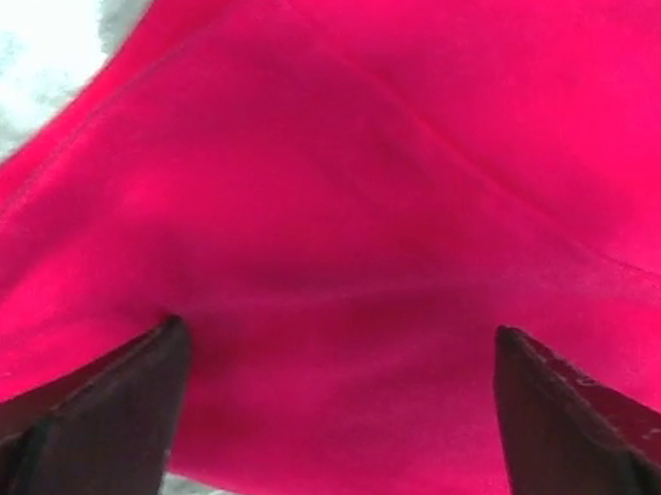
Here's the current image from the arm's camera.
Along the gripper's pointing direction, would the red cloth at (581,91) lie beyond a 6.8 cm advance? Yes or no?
No.
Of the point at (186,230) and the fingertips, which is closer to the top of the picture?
The point at (186,230).
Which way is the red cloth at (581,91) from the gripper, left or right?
Right.
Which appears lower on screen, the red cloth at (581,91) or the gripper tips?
The gripper tips.
